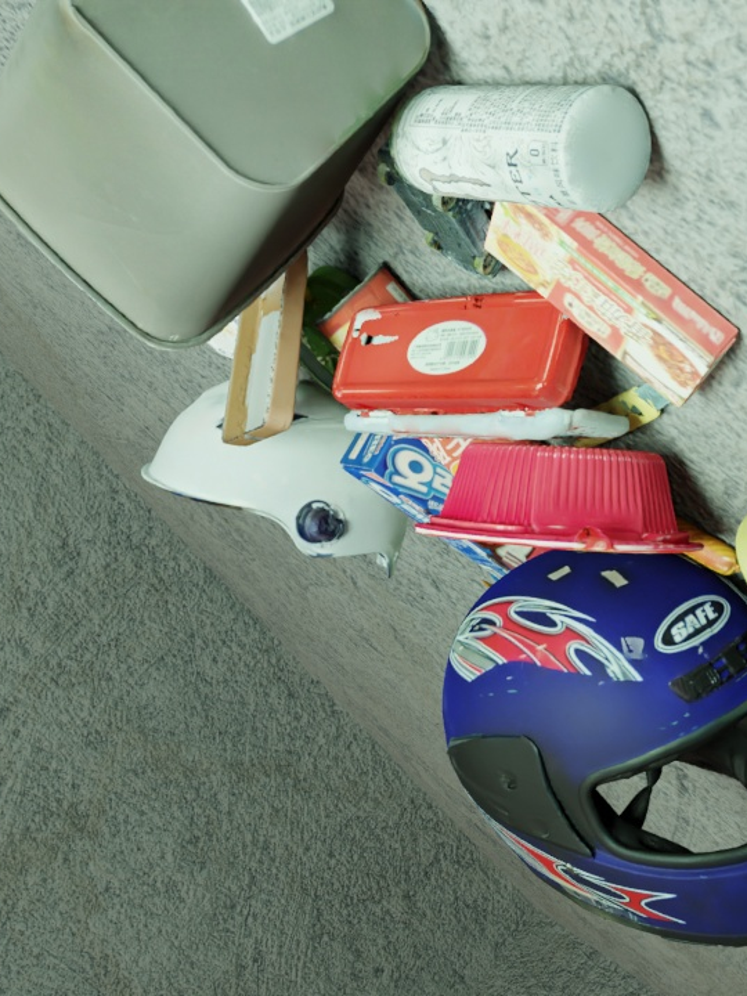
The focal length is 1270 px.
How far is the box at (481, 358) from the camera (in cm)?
84.9
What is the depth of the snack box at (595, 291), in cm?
71.8
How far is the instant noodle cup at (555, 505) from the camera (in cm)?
84.8
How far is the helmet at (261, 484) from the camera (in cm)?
119.0
